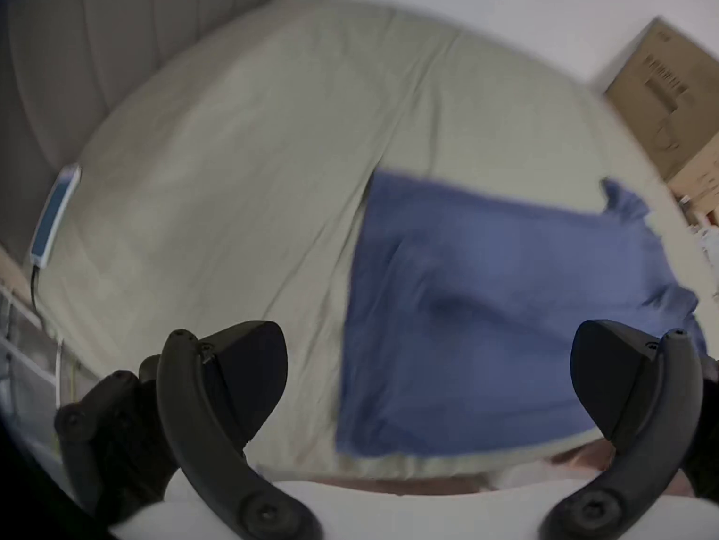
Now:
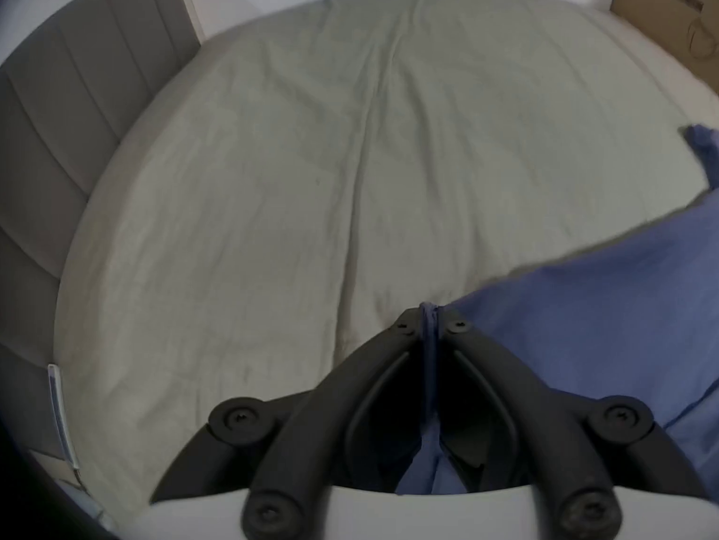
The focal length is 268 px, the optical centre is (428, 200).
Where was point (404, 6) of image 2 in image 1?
[446, 37]
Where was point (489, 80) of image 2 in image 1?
[479, 106]
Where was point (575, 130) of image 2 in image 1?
[517, 147]
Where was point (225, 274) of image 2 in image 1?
[310, 137]
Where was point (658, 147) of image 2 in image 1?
[571, 177]
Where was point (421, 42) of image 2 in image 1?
[449, 68]
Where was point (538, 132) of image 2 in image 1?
[494, 139]
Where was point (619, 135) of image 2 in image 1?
[545, 160]
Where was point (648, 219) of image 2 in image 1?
[541, 201]
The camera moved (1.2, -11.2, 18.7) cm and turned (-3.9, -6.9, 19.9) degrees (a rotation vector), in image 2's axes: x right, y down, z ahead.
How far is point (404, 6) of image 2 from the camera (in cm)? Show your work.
Match in image 1: (446, 37)
Lens distortion: too large to triangulate
Estimated depth ≈ 49.8 cm
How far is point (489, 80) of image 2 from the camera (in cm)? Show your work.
Match in image 1: (479, 106)
Lens distortion: too large to triangulate
Estimated depth ≈ 29.9 cm
